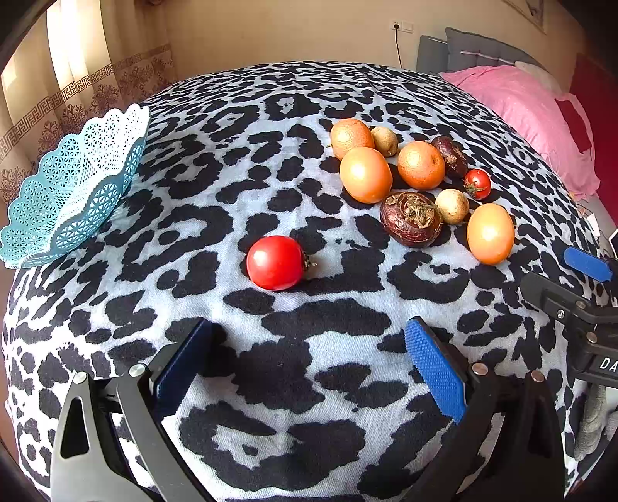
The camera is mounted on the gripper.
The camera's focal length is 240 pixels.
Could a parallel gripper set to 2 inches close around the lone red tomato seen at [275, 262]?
yes
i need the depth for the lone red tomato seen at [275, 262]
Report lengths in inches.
4.4 inches
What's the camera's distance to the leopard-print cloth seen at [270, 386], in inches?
3.7 inches
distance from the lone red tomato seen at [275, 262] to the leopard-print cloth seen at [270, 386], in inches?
2.3 inches
